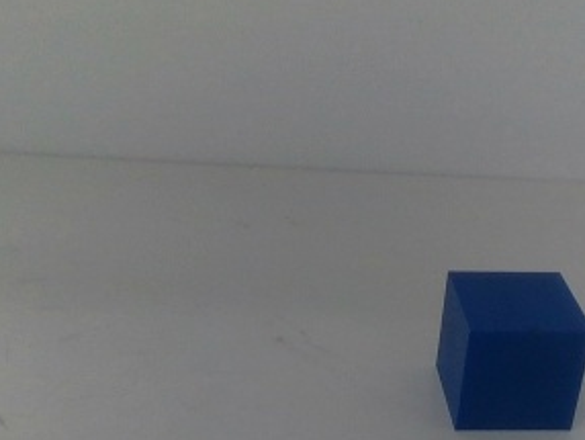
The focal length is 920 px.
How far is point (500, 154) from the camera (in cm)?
65.0
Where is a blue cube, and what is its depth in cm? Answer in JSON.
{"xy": [510, 350], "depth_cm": 38.1}
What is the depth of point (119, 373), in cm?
42.1
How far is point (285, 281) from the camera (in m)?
0.51
